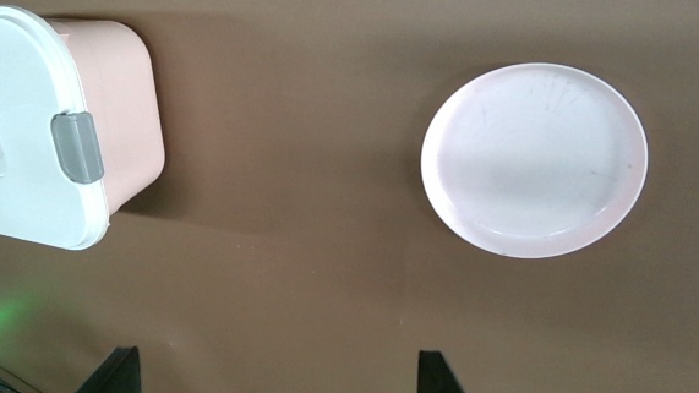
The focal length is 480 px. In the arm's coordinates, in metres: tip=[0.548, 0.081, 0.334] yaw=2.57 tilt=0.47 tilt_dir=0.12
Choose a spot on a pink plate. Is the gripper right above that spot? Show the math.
Pink plate: at (531, 160)
Going straight down, the gripper lands at: (428, 118)
Offset right in the picture ≈ 0.096 m
Offset up in the picture ≈ -0.031 m
Picture right, in the arm's axes = (cos(yaw), sin(yaw)) = (cos(2.57), sin(2.57)) = (-0.841, 0.541)
Picture up, in the arm's axes = (-sin(yaw), cos(yaw)) = (-0.541, -0.841)
Move = offset right * picture right + offset up * picture up = 0.096 * (-0.841, 0.541) + (-0.031) * (-0.541, -0.841) = (-0.064, 0.078) m
Goal = tip + move = (0.548, 0.081) + (-0.064, 0.078) = (0.484, 0.159) m
Distance to move = sqrt((-0.064)^2 + 0.078^2) = 0.101 m
Lined up (within 0.02 m)? 0.101 >= 0.02, so no
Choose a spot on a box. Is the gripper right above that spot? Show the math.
Box: at (7, 138)
Going straight down, the gripper lands at: (428, 118)
Offset right in the picture ≈ -0.373 m
Offset up in the picture ≈ -0.012 m
Picture right, in the arm's axes = (cos(yaw), sin(yaw)) = (cos(2.57), sin(2.57)) = (-0.841, 0.541)
Picture up, in the arm's axes = (-sin(yaw), cos(yaw)) = (-0.541, -0.841)
Move = offset right * picture right + offset up * picture up = -0.373 * (-0.841, 0.541) + (-0.012) * (-0.541, -0.841) = (0.320, -0.192) m
Goal = tip + move = (0.548, 0.081) + (0.320, -0.192) = (0.868, -0.111) m
Distance to move = sqrt(0.320^2 + (-0.192)^2) = 0.373 m
Lined up (within 0.02 m)? 0.373 >= 0.02, so no
